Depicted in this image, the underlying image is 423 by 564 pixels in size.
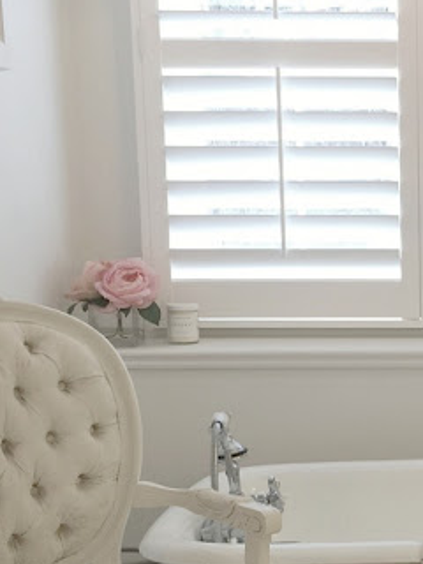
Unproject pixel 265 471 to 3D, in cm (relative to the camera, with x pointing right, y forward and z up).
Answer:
(13, 224, -44)

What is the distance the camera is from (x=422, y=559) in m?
1.73

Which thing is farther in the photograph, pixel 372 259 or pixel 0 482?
pixel 372 259

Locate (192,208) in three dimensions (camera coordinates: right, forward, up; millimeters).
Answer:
(-50, 2521, 199)

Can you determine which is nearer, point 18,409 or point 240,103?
point 18,409

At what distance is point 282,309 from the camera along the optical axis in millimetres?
2552

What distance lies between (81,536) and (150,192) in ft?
3.44

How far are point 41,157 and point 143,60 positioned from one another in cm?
37

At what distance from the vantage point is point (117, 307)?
243 centimetres

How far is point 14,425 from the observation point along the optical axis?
166cm

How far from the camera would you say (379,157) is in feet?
7.94

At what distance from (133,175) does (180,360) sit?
1.82ft

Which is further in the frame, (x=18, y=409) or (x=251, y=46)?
(x=251, y=46)

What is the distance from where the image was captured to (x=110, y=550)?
5.79 feet

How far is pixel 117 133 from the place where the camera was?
262 cm

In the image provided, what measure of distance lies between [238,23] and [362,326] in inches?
34.8

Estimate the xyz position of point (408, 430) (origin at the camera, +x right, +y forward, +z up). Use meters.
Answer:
(0.51, 2.43, -0.39)

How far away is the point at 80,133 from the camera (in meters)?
2.63

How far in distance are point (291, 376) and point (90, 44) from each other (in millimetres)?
1066

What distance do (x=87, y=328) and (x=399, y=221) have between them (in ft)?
3.34

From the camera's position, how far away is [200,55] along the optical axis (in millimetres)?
2452
